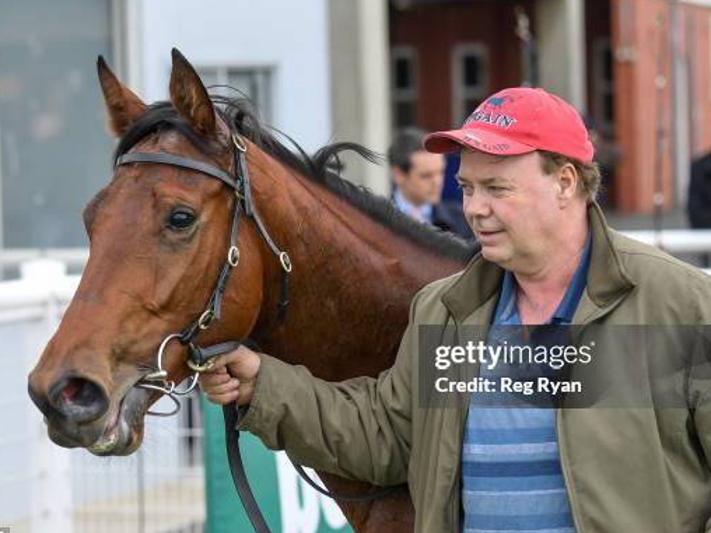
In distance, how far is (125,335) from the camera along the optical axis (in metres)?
2.94

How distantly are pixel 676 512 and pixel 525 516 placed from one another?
281 mm

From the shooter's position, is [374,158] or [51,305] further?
[51,305]

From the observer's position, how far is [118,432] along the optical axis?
2.89 m

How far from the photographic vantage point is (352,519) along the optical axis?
3.47 m

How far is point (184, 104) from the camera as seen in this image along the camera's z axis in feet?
10.3

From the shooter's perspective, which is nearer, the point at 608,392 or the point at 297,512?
the point at 608,392

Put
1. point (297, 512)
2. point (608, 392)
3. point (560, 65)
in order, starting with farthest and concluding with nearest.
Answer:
point (560, 65) → point (297, 512) → point (608, 392)

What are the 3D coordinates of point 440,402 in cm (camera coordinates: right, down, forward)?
(17, 27, 299)

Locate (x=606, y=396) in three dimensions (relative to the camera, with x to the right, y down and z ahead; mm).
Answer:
(470, 244, 2805)

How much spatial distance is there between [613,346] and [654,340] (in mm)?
76

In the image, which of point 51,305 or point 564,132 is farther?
point 51,305

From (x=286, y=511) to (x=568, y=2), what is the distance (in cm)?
1483

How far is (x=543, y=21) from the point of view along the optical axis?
1961 centimetres

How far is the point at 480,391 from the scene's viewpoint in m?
2.95

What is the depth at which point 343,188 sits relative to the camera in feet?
11.9

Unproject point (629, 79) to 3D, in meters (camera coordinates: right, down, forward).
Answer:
(5.06, -3.47, 27.75)

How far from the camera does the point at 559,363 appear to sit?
290 centimetres

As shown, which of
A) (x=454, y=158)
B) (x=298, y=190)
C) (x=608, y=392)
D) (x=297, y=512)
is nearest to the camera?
(x=608, y=392)

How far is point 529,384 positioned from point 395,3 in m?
22.9

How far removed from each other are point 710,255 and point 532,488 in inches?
207

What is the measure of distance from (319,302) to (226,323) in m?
0.36

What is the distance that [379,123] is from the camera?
40.9ft
